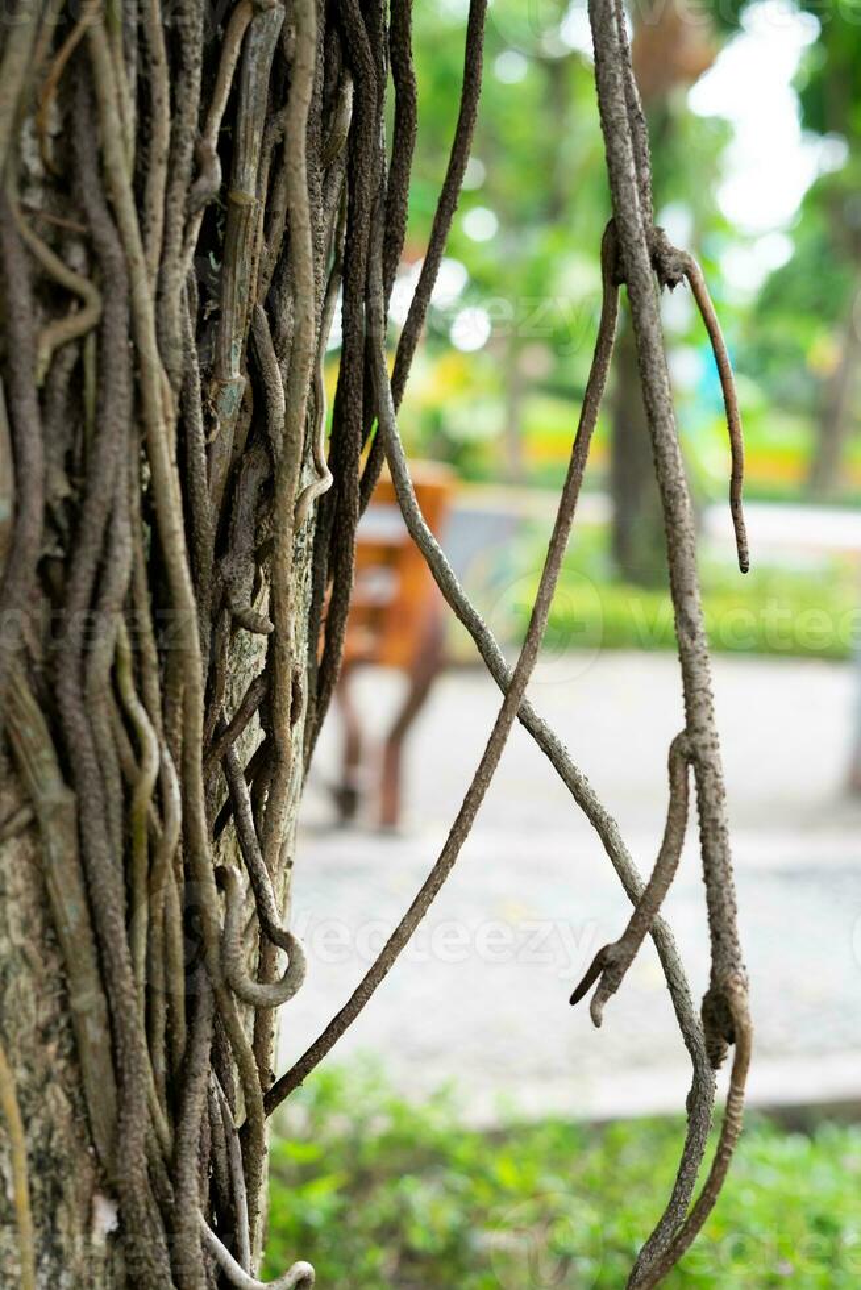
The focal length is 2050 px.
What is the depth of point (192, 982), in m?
1.82
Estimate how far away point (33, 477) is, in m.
1.69
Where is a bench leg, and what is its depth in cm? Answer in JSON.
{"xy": [408, 716], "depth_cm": 449.1}
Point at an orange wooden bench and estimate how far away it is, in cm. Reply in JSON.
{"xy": [392, 628], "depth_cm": 451.6}
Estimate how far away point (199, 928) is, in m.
1.82
